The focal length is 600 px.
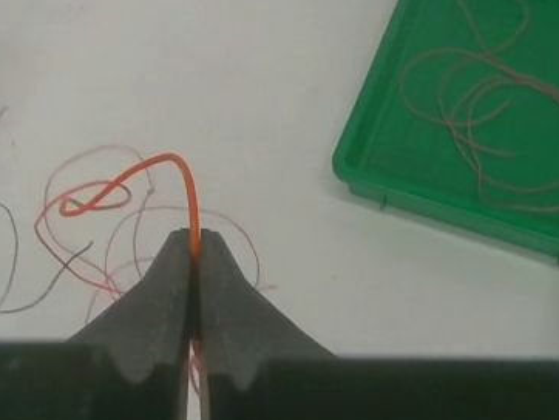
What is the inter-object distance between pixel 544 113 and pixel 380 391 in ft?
2.074

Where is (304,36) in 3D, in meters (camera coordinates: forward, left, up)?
(0.675, -0.028, 0.195)

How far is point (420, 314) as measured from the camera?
0.532 m

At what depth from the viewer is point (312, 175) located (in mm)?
599

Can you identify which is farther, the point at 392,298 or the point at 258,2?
the point at 258,2

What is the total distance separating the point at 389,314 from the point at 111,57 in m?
0.425

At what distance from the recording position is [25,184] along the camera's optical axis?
2.038ft

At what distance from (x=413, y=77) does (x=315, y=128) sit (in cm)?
11.4

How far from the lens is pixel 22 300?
1.848ft

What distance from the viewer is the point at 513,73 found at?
629 mm

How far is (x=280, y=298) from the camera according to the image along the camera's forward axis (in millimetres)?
547

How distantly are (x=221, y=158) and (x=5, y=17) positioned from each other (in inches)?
15.00

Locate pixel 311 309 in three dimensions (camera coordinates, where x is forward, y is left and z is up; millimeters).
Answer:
(541, -26, -86)

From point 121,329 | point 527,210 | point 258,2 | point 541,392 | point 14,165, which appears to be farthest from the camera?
point 258,2

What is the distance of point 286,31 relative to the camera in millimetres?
680

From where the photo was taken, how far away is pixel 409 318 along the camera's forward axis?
1.743ft

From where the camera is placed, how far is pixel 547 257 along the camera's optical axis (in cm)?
54.5

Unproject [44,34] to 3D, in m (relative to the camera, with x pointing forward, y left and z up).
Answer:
(0.718, 0.296, 0.221)

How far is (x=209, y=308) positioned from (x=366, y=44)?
0.611 metres

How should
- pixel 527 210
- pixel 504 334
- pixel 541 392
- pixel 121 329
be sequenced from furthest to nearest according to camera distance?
pixel 527 210 > pixel 504 334 > pixel 121 329 > pixel 541 392

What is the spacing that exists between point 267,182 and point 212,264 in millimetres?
485

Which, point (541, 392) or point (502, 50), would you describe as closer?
point (541, 392)
